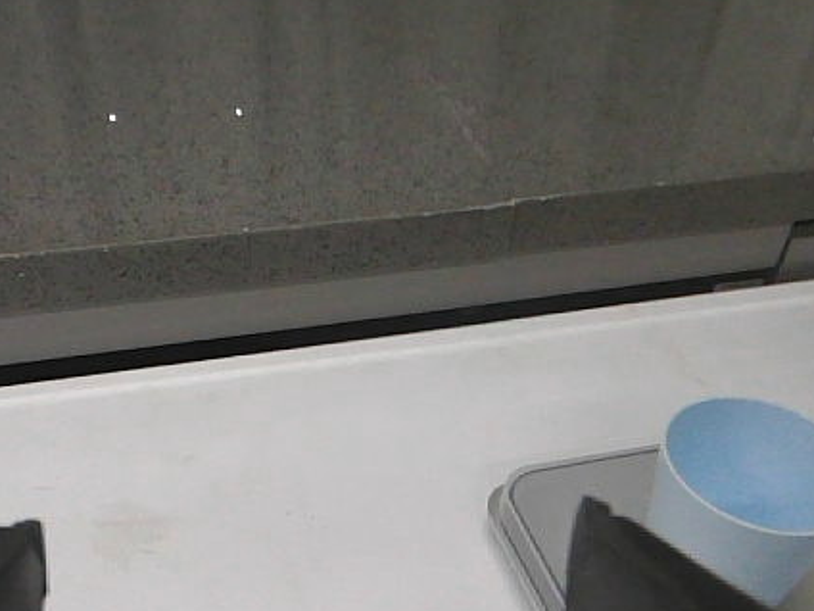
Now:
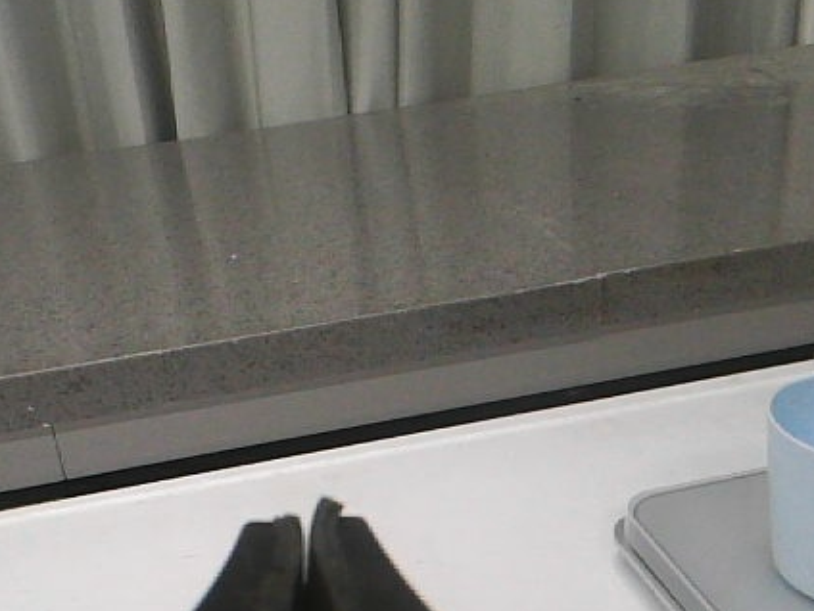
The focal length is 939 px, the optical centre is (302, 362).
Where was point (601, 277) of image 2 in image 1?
[514, 204]
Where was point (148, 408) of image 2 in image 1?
[4, 311]
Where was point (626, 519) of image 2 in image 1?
[502, 494]
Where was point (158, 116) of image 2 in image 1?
out of view
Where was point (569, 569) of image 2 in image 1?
[438, 534]
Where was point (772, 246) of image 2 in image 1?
[696, 181]
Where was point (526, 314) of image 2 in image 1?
[431, 236]
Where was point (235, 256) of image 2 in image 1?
[115, 117]
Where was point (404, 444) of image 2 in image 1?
[289, 362]
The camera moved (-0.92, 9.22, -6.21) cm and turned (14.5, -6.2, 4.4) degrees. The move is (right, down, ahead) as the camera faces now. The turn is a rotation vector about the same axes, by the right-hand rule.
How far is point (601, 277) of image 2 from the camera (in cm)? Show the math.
In image 1: (514, 204)
Lens distortion: small
Without the rotation = (514, 204) rotated by (-14.5, 6.2, -4.4) degrees = (617, 422)
Parallax in y = 422 - 277 = 145 px
Pixels from centre = 422 - 362 = 60 px
Depth = (focal length * move down - pixels from centre * move ahead) / parallax = (939 * 9.22 - 60 * (-6.21)) / 145 = (8657.58 - (-372.6)) / 145 = 9030.18 / 145 = 62.3 cm
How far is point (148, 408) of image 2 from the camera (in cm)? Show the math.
In image 1: (4, 311)
Lens distortion: small
Without the rotation = (4, 311) rotated by (-14.5, 6.2, -4.4) degrees = (114, 568)
Parallax in y = 568 - 408 = 160 px
Pixels from centre = 568 - 362 = 206 px
Depth = (focal length * move down - pixels from centre * move ahead) / parallax = (939 * 9.22 - 206 * (-6.21)) / 160 = (8657.58 - (-1279.26)) / 160 = 9936.84 / 160 = 62.1 cm
